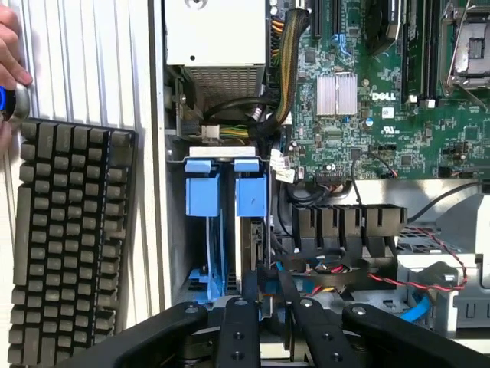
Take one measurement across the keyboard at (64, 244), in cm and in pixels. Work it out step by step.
True size: about 12.1 cm
Endpoints: (16, 241), (123, 248)
Size in pixels = sqrt((123 - 16)^2 + (248 - 241)^2) = 107 px
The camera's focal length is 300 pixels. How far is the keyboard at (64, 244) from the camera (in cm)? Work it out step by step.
Distance from the camera = focal length * true size / size in pixels = 300 * 12.1 / 107 = 33.9 cm
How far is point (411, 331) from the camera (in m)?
0.086
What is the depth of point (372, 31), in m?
0.296
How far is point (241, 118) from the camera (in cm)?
34.2
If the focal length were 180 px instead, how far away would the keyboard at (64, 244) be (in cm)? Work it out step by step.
Distance from the camera = focal length * true size / size in pixels = 180 * 12.1 / 107 = 20.4 cm
